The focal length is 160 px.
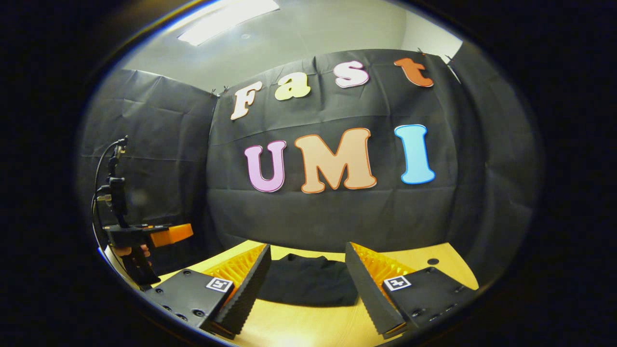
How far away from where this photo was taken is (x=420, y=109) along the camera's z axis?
506 millimetres

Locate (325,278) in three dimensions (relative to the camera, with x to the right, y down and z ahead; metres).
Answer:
(0.073, 0.354, 0.463)

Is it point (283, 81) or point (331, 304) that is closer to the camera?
point (331, 304)

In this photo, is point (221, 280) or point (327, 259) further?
point (327, 259)

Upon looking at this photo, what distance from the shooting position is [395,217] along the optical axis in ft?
1.931

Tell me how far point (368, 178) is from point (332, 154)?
0.645 feet

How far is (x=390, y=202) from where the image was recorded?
598mm

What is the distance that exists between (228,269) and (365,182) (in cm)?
63.8

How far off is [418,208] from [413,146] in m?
0.301

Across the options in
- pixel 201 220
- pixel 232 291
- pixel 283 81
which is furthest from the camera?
pixel 201 220

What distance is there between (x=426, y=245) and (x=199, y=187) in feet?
4.876

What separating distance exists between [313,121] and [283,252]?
73.5cm

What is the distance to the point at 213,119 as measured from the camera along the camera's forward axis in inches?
39.37

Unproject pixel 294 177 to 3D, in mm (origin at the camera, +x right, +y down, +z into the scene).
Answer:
(-48, -63, 755)

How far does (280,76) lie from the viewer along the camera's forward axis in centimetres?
75.5

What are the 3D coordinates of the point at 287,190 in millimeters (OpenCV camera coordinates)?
(-84, 10, 774)

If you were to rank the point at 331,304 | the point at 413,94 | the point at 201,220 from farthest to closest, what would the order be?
the point at 201,220 > the point at 413,94 > the point at 331,304

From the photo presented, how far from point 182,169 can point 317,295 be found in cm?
111.6

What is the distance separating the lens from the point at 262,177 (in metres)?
0.837

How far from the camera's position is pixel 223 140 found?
3.110 feet

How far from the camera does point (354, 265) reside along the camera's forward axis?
11.9 centimetres

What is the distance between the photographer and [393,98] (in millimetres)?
545
